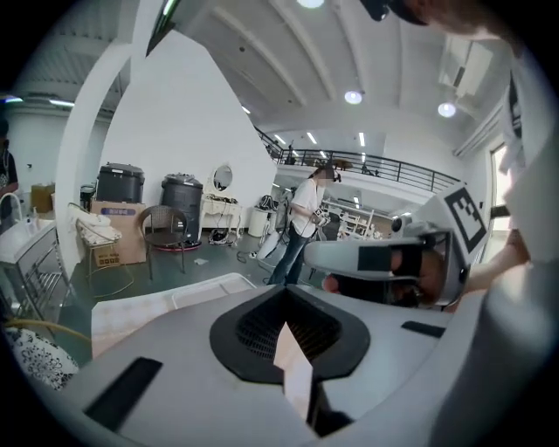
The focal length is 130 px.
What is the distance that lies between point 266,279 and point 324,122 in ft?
22.49

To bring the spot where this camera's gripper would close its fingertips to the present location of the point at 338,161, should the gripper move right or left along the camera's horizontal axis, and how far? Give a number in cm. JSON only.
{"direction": "right", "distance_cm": 238.4}

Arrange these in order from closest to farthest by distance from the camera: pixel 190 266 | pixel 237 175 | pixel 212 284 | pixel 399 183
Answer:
pixel 212 284 < pixel 190 266 < pixel 237 175 < pixel 399 183

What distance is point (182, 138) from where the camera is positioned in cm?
165.7

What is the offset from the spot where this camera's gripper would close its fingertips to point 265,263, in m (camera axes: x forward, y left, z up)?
(2.082, 0.280, -0.652)

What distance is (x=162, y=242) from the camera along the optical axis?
1.01 metres

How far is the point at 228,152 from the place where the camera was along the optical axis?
8.076ft

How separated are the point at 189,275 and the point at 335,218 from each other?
260.0 centimetres

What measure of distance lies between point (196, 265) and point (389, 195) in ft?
18.24

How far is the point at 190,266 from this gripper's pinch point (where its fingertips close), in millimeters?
1782

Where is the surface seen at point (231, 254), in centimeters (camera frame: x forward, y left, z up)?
(210.2, 83.8, -54.5)

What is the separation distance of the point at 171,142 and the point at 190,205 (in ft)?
3.87

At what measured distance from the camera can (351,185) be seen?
4372 mm

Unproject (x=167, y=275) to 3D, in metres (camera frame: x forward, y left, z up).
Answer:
(1.080, 1.211, -0.565)

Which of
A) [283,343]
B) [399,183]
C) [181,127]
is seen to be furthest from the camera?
[399,183]

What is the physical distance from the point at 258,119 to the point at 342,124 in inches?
182.26

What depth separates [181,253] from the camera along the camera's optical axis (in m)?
1.55

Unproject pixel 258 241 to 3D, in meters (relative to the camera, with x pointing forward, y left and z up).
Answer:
(3.134, 0.574, -0.467)

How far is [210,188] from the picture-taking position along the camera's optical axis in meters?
2.38

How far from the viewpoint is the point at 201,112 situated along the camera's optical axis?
1.70m

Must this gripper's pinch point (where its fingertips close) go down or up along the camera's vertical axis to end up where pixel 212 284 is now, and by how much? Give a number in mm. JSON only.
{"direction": "down", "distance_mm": 195}

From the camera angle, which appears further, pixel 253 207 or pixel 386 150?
pixel 386 150

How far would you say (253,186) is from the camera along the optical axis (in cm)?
333.6

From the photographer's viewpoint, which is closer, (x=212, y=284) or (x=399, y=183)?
(x=212, y=284)

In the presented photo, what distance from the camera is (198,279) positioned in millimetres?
1239

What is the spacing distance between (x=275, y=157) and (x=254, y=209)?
4098mm
